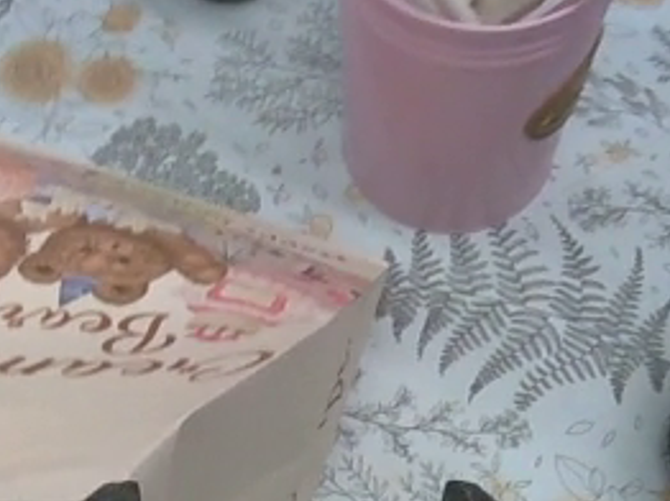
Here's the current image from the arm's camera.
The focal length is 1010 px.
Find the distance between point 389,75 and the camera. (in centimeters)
Approx. 39.0 cm
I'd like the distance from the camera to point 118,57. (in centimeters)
Approx. 54.3 cm
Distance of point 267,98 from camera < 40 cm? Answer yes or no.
No
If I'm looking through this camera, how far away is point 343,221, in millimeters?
Approx. 499 mm
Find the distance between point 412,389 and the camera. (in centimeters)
Approx. 46.1 cm
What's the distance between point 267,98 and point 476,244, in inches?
Approx. 5.2 in
